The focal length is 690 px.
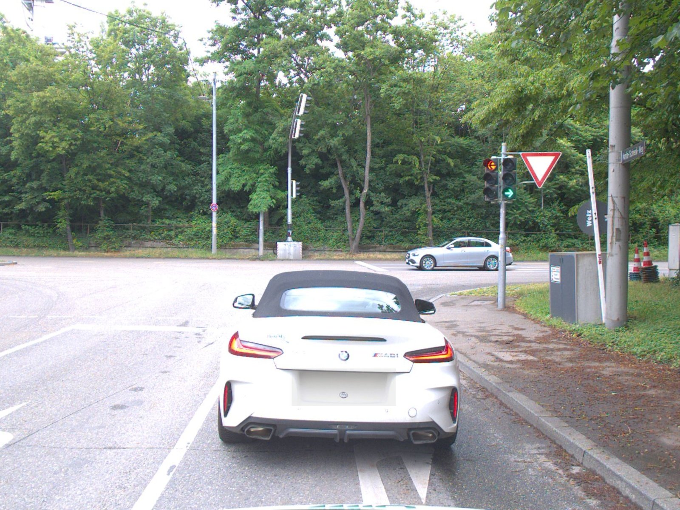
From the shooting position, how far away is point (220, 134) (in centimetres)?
4620

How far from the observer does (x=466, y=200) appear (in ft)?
135

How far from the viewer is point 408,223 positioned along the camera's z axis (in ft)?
136

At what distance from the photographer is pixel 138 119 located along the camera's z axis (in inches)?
1553

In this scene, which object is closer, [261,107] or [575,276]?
[575,276]

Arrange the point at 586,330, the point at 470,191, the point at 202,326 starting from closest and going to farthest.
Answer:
the point at 586,330 → the point at 202,326 → the point at 470,191

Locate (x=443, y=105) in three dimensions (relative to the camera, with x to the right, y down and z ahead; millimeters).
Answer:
(6221, -8548, 41158)

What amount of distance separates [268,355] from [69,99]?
3436 centimetres

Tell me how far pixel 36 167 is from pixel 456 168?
80.8 feet

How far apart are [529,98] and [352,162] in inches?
935

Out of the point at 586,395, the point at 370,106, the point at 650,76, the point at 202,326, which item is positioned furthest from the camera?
the point at 370,106

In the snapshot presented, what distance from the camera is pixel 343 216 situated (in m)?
41.5

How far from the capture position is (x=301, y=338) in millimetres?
4703

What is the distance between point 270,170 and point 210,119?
7.76 meters

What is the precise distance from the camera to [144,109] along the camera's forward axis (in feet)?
128

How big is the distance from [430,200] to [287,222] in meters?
8.63

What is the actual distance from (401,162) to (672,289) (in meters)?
23.1

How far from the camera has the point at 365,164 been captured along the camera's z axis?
40662 millimetres

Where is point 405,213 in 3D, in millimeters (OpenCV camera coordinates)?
(3939, -2364, 41633)

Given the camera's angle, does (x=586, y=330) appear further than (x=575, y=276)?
No

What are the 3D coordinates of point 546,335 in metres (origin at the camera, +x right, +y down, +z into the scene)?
(3.37, 1.26, 11.27)

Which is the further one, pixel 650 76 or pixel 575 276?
pixel 575 276

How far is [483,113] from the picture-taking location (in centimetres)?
1801
